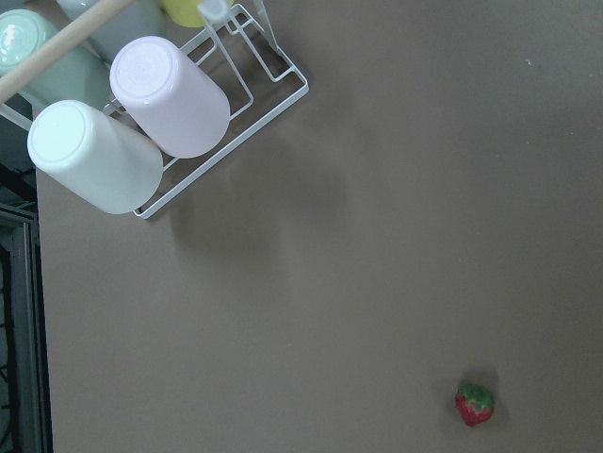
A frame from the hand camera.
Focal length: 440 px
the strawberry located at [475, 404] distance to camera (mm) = 365
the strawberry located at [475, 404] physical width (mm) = 30
